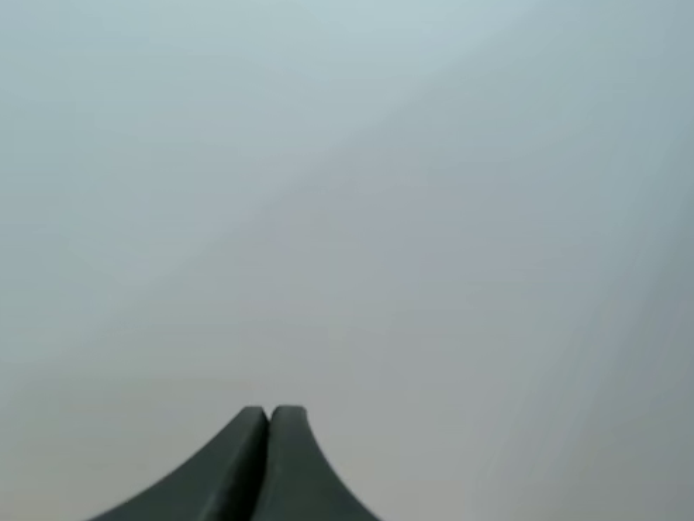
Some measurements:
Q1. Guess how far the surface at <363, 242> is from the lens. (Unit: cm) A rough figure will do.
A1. 45 cm.

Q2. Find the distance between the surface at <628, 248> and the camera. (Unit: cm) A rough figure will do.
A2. 46 cm.

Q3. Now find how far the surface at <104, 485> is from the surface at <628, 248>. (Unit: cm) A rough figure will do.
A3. 50 cm.

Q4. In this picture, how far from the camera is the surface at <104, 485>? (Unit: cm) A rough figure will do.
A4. 47 cm.

